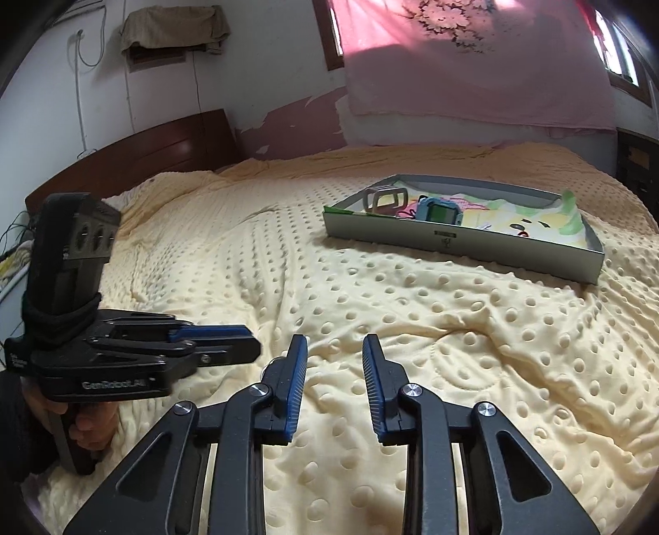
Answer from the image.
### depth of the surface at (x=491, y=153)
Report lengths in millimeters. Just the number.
771

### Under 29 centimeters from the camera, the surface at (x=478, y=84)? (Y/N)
N

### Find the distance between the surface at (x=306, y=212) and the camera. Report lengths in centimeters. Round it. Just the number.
43

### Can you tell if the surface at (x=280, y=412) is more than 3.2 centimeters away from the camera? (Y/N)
Y

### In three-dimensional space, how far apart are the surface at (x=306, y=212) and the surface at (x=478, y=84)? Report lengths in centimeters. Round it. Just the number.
101

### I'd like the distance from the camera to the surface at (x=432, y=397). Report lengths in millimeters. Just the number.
73

